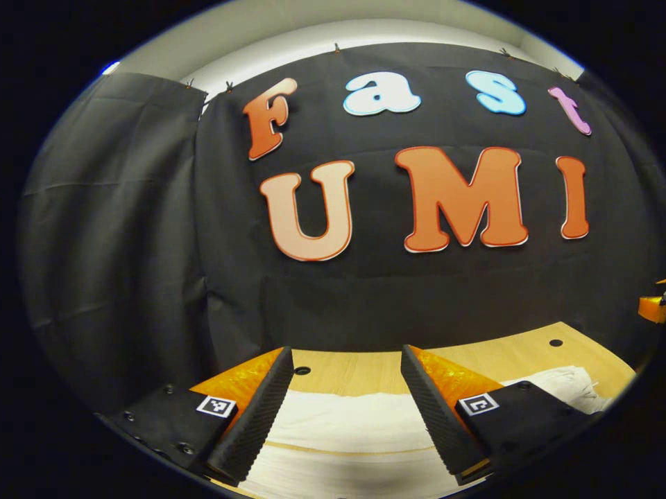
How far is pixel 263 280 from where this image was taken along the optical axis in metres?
0.778

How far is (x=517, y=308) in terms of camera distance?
0.524 meters

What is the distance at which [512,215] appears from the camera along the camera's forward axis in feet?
1.570

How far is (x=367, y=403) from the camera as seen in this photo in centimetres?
41.6

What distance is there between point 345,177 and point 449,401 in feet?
2.125

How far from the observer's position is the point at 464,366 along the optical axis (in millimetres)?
491

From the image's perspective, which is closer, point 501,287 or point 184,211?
point 501,287

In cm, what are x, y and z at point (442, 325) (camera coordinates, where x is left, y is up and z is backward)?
(-34.8, -27.7, -61.2)

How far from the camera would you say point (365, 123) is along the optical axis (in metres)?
0.599

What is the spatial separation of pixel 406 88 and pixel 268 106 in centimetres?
52.8

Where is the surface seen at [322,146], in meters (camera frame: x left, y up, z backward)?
(0.039, 0.378, -0.649)

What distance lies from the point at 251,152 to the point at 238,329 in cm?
75.3

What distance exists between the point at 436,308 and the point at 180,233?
3.012ft

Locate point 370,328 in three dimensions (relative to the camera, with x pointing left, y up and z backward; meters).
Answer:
(-0.123, -0.299, -0.685)

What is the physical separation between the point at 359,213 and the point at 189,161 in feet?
2.359

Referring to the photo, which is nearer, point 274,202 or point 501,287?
point 501,287

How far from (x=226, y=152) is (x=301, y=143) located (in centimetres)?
32.0

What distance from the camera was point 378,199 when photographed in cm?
61.0

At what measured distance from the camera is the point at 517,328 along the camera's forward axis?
53.0 centimetres

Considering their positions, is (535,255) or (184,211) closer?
(535,255)

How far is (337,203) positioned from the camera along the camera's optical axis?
648 mm
